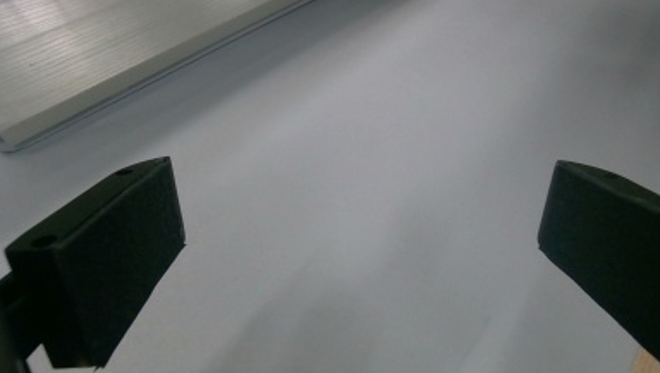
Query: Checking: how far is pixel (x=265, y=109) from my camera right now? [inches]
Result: Around 7.9 inches
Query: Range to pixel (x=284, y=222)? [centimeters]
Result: Around 16.1 centimeters
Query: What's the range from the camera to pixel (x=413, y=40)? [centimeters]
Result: Around 24.3 centimeters
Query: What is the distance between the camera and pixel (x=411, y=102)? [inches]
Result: Around 8.2 inches
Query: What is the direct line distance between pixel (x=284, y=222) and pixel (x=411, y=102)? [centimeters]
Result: Around 10.2 centimeters
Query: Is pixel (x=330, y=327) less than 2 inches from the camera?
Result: No
